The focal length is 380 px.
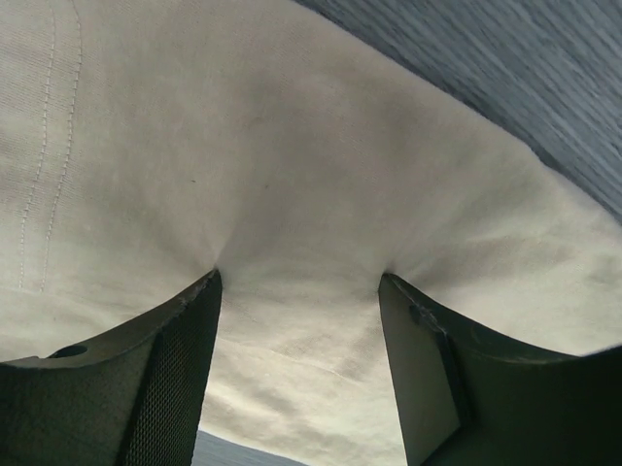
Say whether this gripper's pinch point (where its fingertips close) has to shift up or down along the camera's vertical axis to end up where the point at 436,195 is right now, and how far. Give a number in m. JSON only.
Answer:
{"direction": "up", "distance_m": 0.032}

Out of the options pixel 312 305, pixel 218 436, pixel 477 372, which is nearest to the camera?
pixel 477 372

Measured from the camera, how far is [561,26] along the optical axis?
103mm

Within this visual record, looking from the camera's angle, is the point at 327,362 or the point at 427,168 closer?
the point at 427,168

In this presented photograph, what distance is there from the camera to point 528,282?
15.0cm

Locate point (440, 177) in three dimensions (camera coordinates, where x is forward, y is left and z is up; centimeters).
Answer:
(12.7, -4.3, 1.9)

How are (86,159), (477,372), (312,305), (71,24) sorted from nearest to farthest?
(477,372) → (71,24) → (86,159) → (312,305)

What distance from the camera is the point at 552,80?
4.33 inches

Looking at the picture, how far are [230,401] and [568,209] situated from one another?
17.5 cm

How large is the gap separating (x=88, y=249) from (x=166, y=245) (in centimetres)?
3.1

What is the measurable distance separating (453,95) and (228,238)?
0.089 m

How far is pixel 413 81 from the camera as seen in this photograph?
4.37 inches

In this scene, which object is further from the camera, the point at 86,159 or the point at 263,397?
the point at 263,397

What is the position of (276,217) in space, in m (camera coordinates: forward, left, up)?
(0.137, 0.013, 0.006)

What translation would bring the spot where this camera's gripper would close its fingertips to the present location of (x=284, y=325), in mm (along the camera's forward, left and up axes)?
(17, 9, -21)

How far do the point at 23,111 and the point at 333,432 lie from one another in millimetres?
203

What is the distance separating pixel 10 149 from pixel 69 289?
0.200 ft

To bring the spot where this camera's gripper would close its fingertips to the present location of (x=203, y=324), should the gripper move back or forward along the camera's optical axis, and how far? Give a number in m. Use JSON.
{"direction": "back", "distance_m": 0.029}

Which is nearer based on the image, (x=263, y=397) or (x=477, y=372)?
(x=477, y=372)

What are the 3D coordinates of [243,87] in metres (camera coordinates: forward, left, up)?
(0.113, 0.020, 0.044)

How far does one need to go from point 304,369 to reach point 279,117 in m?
0.119

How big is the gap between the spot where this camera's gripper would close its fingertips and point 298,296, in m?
0.010

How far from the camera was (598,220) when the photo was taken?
135mm

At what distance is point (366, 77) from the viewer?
11.1 cm

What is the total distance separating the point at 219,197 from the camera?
0.133 m

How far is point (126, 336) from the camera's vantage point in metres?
0.084

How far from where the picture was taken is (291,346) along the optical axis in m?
0.173
